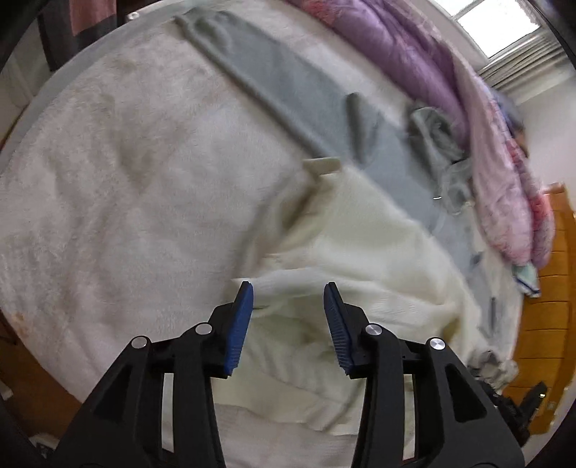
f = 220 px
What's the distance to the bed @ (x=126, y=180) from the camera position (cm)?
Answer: About 20.5 centimeters
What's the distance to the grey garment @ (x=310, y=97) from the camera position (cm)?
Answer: About 31.3 centimeters
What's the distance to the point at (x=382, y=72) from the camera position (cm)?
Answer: About 43.8 centimeters
